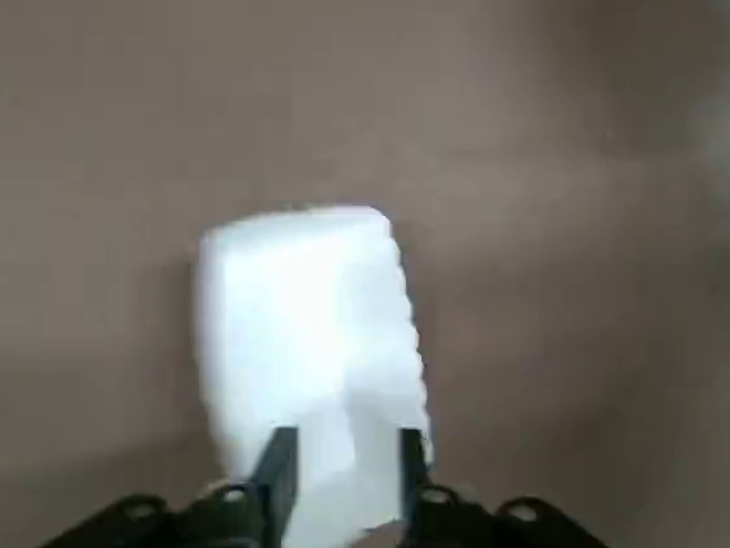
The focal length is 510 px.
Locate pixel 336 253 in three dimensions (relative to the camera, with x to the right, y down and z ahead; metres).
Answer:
(-0.010, -0.007, 0.176)

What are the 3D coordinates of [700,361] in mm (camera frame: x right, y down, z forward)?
(204, 53, 298)

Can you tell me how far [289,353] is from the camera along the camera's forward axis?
168 mm

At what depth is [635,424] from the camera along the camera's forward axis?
0.931 ft

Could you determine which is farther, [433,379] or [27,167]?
[433,379]

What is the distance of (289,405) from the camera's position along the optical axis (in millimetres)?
166

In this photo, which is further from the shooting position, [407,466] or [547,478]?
[547,478]

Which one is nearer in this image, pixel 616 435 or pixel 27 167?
pixel 27 167

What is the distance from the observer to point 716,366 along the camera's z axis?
0.990 ft

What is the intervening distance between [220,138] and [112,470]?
148 millimetres

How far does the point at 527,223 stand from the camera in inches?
10.49

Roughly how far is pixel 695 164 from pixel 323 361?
26.8cm

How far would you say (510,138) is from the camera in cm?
26.5

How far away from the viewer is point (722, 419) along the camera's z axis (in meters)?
0.302

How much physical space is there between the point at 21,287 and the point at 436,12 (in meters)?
0.226

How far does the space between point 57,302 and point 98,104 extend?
82mm

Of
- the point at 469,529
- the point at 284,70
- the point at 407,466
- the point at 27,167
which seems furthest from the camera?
the point at 284,70

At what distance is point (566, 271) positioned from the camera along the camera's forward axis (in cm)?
27.4

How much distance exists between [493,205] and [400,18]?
0.337ft

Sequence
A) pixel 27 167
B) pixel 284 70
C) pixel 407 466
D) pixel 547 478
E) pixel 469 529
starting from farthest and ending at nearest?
pixel 547 478 → pixel 284 70 → pixel 27 167 → pixel 407 466 → pixel 469 529

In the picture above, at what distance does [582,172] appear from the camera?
0.910 ft

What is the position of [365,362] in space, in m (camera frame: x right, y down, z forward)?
(0.000, 0.031, 0.176)

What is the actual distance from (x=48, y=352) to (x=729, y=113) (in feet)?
1.284
